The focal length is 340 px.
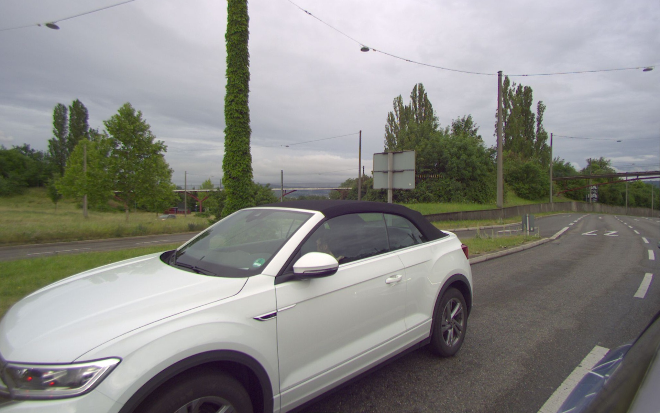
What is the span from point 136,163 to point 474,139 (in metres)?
31.5

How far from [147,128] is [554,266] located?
31203 mm

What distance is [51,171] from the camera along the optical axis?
79053 millimetres

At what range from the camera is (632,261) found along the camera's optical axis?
910 centimetres

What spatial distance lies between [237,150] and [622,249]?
14672mm

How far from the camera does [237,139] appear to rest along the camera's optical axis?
1420 cm

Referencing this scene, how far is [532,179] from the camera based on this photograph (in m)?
46.4

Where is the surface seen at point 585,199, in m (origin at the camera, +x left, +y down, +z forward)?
(-53.41, -0.67, 70.17)

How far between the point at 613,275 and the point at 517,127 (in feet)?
231

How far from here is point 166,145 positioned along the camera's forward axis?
29978 millimetres

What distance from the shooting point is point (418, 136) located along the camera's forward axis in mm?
38408

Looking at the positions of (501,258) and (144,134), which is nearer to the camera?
(501,258)

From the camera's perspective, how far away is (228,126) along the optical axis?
1434 cm

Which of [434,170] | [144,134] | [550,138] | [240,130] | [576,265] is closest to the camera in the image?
[576,265]

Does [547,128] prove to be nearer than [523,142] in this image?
Yes

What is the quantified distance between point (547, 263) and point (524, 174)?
141ft

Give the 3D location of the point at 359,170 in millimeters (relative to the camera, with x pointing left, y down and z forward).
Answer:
(-4275, -3856, 42752)

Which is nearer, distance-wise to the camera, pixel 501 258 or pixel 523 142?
pixel 501 258

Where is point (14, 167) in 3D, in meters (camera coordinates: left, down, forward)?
(72.37, -7.82, 79.52)

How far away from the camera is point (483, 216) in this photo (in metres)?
25.8

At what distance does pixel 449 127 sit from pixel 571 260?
35376 millimetres

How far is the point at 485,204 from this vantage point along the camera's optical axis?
27.2 meters

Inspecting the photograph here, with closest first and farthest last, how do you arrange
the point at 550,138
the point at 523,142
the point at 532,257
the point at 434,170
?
the point at 532,257, the point at 434,170, the point at 550,138, the point at 523,142
